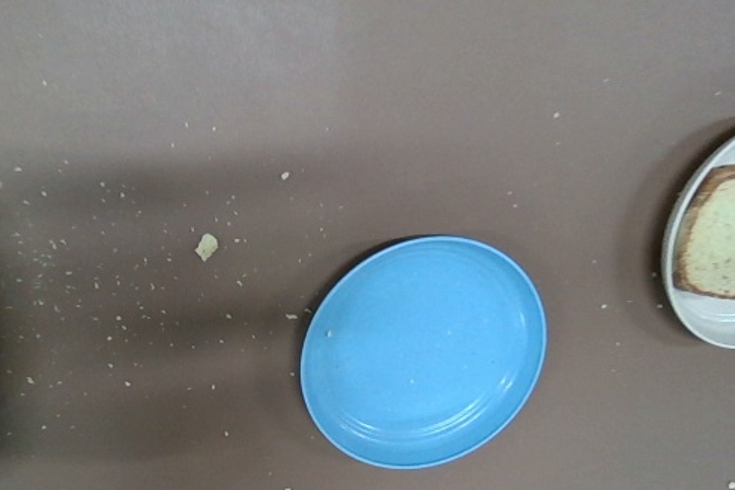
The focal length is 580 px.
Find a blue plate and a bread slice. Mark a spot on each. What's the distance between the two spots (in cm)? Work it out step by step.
Blue plate: pixel (424, 350), depth ≈ 47.0 cm
Bread slice: pixel (725, 230), depth ≈ 45.6 cm
Gap in the image plane ≈ 25.5 cm
Depth gap = 47.0 - 45.6 = 1.4 cm
Distance = √(gap in the image plane² + depth gap²) = √(25.5² + 1.4²) = 25.5 cm
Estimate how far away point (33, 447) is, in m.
0.450
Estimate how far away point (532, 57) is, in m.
0.412
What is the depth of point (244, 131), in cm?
39.7
